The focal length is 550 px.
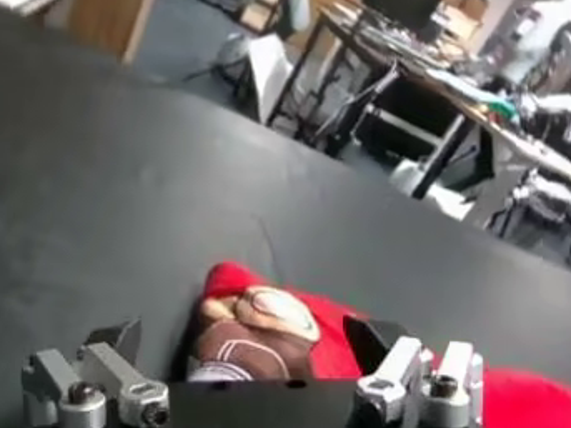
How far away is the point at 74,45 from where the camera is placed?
53.4cm

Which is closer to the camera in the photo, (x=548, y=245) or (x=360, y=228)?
(x=360, y=228)

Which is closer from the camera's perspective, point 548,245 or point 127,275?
point 127,275

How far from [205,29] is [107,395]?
485.6cm

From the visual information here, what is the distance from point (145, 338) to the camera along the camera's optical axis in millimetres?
261

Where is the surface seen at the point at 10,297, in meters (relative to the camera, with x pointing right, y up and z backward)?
(-0.125, -0.038, -0.237)

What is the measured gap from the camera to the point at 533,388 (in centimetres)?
33.9

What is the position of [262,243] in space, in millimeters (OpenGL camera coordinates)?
(-18, -22, -399)

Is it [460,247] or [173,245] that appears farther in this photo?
[460,247]

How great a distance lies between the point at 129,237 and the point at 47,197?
2.12 inches

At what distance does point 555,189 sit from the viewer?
209.3cm

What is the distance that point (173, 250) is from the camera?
335mm

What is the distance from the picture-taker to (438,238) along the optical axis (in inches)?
23.55

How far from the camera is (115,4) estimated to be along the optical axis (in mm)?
985

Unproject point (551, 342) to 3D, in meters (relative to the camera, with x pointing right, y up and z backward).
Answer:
(0.238, -0.115, -0.524)

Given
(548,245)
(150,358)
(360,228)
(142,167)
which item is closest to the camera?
(150,358)

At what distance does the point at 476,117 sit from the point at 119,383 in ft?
5.971

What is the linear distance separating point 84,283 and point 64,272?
12mm

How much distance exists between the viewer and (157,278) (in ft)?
0.998

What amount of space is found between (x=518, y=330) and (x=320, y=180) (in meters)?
0.224

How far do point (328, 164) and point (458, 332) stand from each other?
247 mm

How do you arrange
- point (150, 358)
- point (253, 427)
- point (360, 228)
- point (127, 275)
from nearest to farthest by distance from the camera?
point (253, 427)
point (150, 358)
point (127, 275)
point (360, 228)

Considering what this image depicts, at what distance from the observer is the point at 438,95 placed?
6.784 ft
